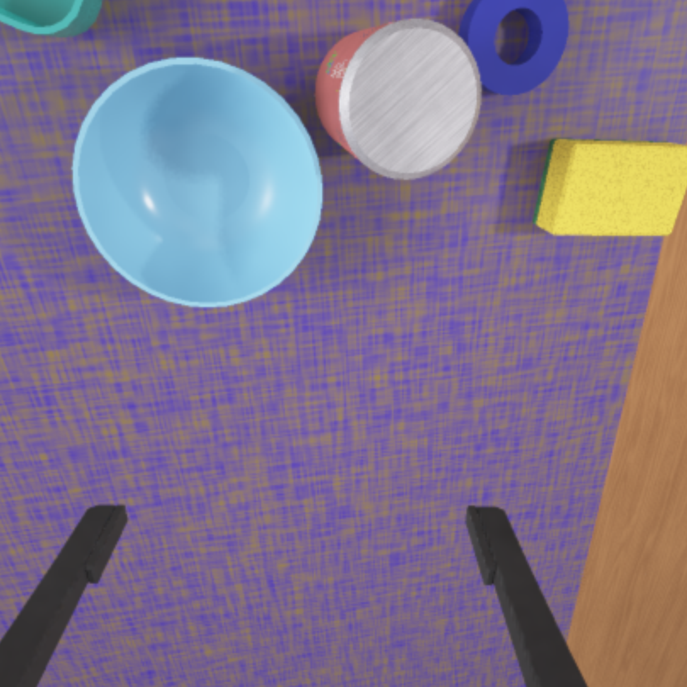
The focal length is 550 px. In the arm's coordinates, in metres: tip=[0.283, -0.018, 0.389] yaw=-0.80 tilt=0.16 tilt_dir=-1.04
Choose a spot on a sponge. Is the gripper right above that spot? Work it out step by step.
Sponge: at (613, 187)
Going straight down, the gripper lands at: (258, 205)
Gap right in the picture: about 0.252 m
Gap up in the picture: about 0.011 m
Picture right, in the arm's axes = (cos(yaw), sin(yaw)) = (cos(-0.80), sin(-0.80)) = (0.697, -0.717)
Picture up, in the arm's axes = (-sin(yaw), cos(yaw)) = (0.717, 0.697)
Move = gap right * picture right + gap up * picture up = 0.252 * (0.697, -0.717) + 0.011 * (0.717, 0.697) = (0.184, -0.173) m
Target = tip + move = (0.283, -0.018) + (0.184, -0.173) = (0.467, -0.191) m
Distance to move = sqrt(0.184^2 + (-0.173)^2) = 0.253 m
Lined up (within 0.02 m)? 0.253 >= 0.02, so no
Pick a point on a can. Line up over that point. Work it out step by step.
Can: at (401, 97)
Going straight down, the gripper lands at: (258, 205)
Gap right in the picture: about 0.072 m
Gap up in the picture: about 0.075 m
Picture right, in the arm's axes = (cos(yaw), sin(yaw)) = (cos(-0.80), sin(-0.80)) = (0.697, -0.717)
Picture up, in the arm's axes = (-sin(yaw), cos(yaw)) = (0.717, 0.697)
Move = gap right * picture right + gap up * picture up = 0.072 * (0.697, -0.717) + 0.075 * (0.717, 0.697) = (0.104, 0.001) m
Target = tip + move = (0.283, -0.018) + (0.104, 0.001) = (0.387, -0.017) m
Distance to move = sqrt(0.104^2 + 0.001^2) = 0.104 m
Lined up before the move (within 0.02 m)? 0.104 >= 0.02, so no
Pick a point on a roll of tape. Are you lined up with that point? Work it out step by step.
Roll of tape: at (540, 26)
Going straight down, the gripper lands at: (258, 205)
Gap right in the picture: about 0.187 m
Gap up in the picture: about 0.110 m
Picture right, in the arm's axes = (cos(yaw), sin(yaw)) = (cos(-0.80), sin(-0.80)) = (0.697, -0.717)
Picture up, in the arm's axes = (-sin(yaw), cos(yaw)) = (0.717, 0.697)
Move = gap right * picture right + gap up * picture up = 0.187 * (0.697, -0.717) + 0.110 * (0.717, 0.697) = (0.209, -0.057) m
Target = tip + move = (0.283, -0.018) + (0.209, -0.057) = (0.492, -0.075) m
Distance to move = sqrt(0.209^2 + (-0.057)^2) = 0.217 m
Lined up (within 0.02 m)? 0.217 >= 0.02, so no
